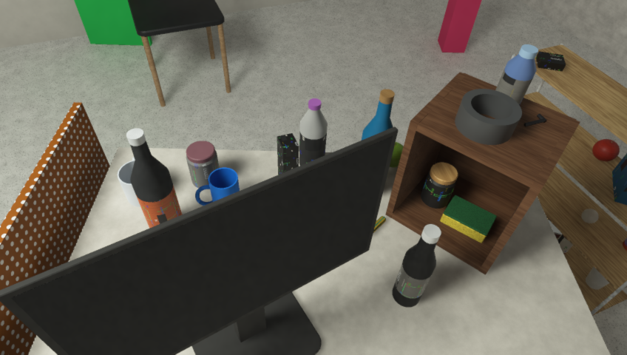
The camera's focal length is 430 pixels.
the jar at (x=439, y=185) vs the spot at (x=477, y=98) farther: the jar at (x=439, y=185)
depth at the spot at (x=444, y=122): 33.2 in
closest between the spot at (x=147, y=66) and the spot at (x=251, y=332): the spot at (x=251, y=332)
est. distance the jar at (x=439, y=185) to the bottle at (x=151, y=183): 24.7 in
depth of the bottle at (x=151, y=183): 33.2 in
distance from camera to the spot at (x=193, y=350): 32.5 in
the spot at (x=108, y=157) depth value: 84.7 in
